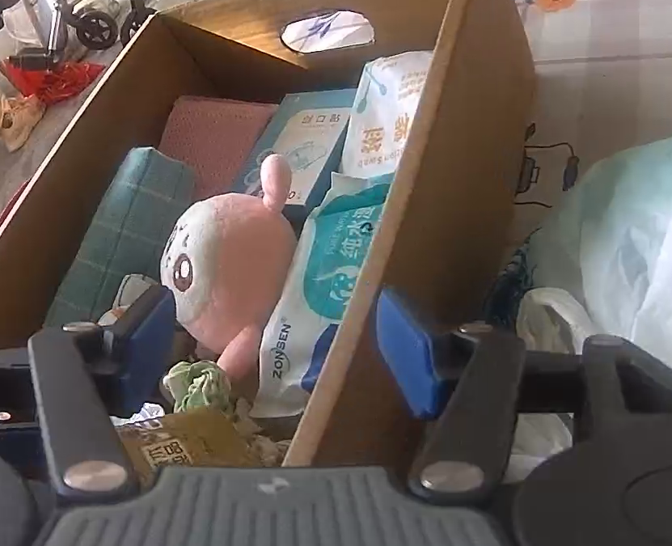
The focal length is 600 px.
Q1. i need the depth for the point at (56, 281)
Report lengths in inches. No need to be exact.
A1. Close to 16 in.

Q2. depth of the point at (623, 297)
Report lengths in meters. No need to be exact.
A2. 0.21 m, roughly.

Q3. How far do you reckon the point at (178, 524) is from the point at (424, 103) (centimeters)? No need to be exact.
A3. About 24 cm, straight-line.

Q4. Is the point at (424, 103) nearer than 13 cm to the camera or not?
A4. No.

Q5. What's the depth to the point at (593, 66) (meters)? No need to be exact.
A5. Roughly 0.39 m from the viewpoint.

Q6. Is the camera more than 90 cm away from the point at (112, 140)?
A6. No.

